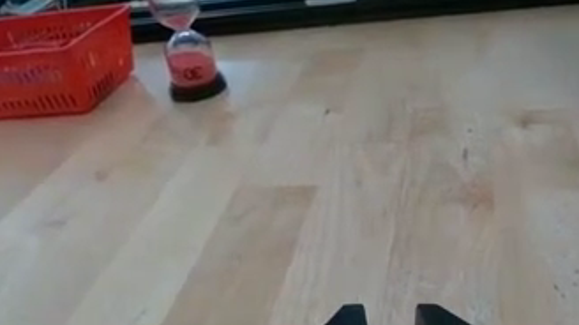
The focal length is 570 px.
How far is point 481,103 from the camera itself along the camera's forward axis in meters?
0.365

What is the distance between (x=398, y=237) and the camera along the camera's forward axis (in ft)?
0.862

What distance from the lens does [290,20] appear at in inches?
22.43

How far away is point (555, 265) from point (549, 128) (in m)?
0.122

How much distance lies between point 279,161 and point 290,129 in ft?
0.132

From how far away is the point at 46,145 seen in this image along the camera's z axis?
0.435 meters

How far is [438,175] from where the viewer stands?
30.2 cm

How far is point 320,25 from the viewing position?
1.846 ft

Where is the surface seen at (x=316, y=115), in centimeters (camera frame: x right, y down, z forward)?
(1.9, -3.1, 39.3)

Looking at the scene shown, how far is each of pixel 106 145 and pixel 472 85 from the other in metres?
0.257

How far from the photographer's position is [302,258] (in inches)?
10.31

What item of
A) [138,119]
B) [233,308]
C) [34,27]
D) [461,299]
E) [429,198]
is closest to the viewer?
[461,299]

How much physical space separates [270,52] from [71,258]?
0.286 meters

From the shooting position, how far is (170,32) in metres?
0.609

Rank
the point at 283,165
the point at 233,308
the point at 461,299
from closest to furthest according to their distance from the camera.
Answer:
the point at 461,299 < the point at 233,308 < the point at 283,165

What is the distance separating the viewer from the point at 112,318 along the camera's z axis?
25.1cm

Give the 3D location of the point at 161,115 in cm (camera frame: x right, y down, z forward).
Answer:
(-9.5, -3.4, 44.3)

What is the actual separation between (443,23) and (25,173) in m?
0.356

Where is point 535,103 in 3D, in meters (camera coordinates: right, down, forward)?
(0.154, -0.037, 0.351)

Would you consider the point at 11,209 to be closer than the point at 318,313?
No

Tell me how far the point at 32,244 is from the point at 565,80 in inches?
13.45

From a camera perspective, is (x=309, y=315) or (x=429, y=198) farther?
(x=429, y=198)
